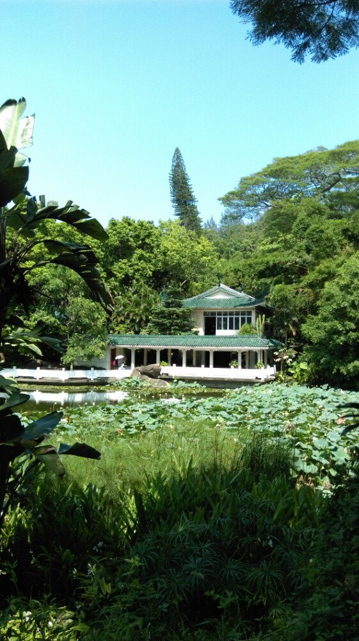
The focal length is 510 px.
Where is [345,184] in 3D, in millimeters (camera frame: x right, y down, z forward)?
(9181, -7503, 27969)

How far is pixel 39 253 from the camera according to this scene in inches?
953

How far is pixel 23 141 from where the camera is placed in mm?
3076

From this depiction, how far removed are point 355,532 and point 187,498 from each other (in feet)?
3.92

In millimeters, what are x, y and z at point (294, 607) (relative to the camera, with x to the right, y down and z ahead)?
(486, 1216, 2148)

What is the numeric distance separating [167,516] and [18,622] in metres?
0.88

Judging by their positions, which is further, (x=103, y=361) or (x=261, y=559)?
(x=103, y=361)

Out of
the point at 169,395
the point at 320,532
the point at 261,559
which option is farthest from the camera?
the point at 169,395

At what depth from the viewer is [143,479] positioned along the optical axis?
3.40 m

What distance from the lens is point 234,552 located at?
2.53 metres

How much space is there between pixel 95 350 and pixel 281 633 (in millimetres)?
21593

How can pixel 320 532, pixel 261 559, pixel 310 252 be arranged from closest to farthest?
pixel 320 532 < pixel 261 559 < pixel 310 252

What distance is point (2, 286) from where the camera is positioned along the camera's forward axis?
2.71m

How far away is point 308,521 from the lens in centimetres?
280

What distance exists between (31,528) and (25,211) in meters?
1.90

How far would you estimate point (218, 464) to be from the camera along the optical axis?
3.81 m

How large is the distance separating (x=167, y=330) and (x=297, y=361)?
806 cm

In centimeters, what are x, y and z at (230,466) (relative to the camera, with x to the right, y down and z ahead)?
(39, 110, 382)

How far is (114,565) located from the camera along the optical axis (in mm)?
2617

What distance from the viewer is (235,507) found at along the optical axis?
2738 mm

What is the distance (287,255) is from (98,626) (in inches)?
835

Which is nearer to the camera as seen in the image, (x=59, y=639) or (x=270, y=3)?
(x=59, y=639)
